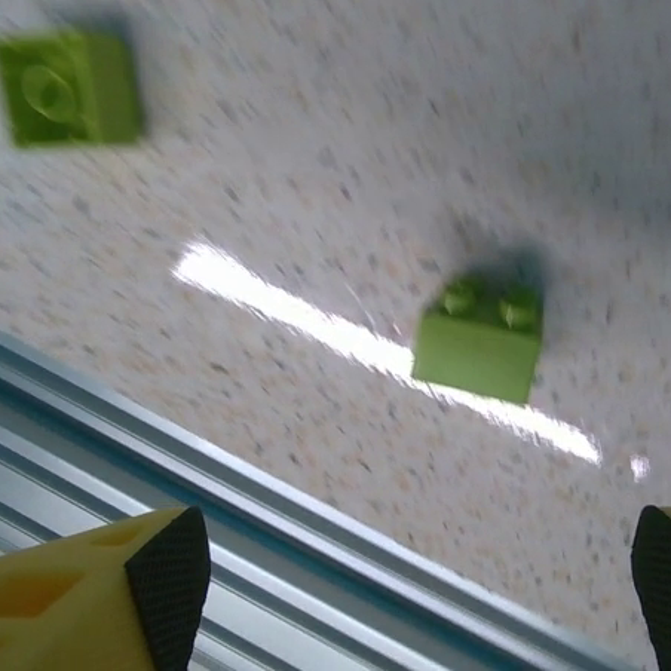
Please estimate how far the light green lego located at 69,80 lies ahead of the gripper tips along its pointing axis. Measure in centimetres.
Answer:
11.1
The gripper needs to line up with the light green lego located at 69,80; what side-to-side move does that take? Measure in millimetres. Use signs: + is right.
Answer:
-101
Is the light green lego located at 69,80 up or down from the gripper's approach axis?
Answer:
up
